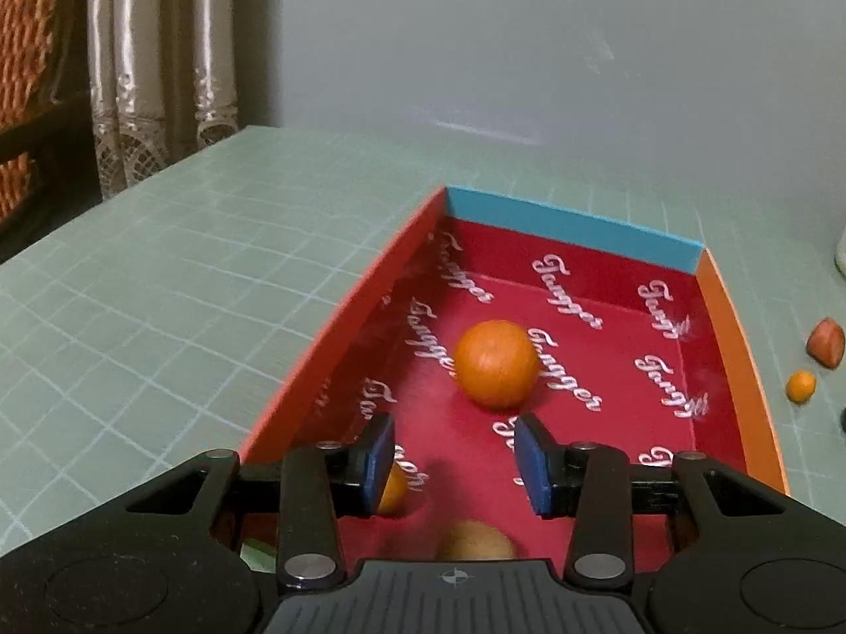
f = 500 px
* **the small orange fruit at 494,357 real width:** 3.7 cm
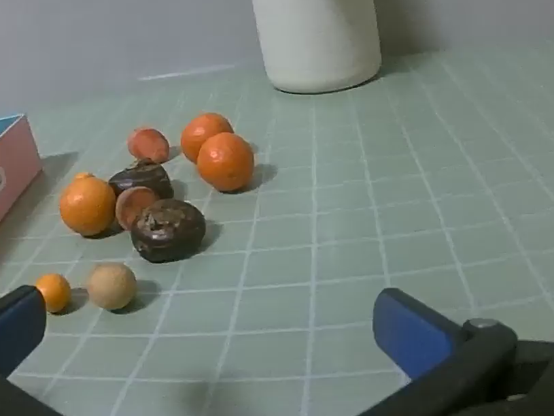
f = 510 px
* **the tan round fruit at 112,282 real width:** 2.6 cm
